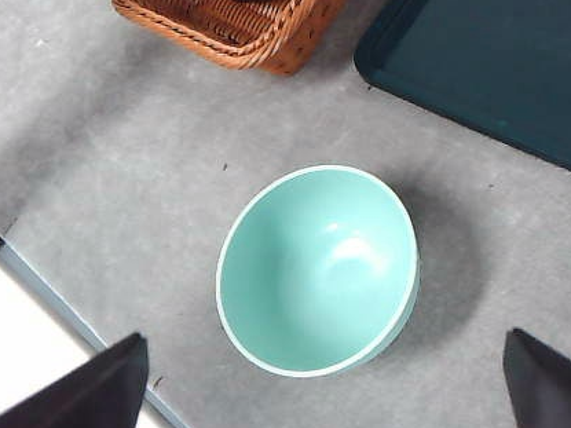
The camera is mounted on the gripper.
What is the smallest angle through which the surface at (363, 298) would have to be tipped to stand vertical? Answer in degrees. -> 85 degrees.
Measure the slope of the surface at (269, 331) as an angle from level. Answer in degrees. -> 79 degrees.
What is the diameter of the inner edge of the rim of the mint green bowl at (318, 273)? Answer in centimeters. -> 10.3 cm.
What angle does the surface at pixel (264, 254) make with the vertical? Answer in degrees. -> 6 degrees.
